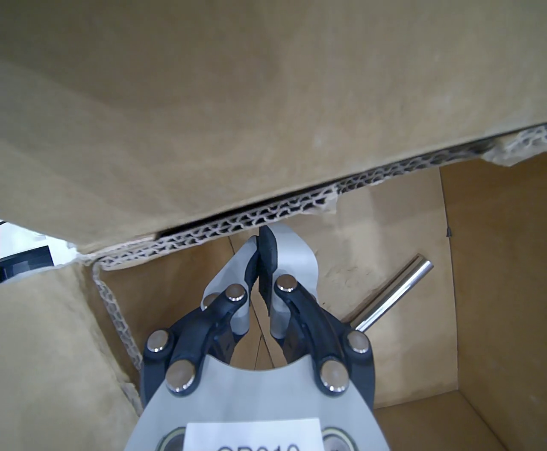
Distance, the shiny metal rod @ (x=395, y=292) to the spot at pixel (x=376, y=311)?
3.0 cm
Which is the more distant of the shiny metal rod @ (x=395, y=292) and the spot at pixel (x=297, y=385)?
the shiny metal rod @ (x=395, y=292)
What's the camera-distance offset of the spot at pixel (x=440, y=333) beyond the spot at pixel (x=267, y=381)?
16.8 cm
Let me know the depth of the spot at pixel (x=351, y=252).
21.6 cm
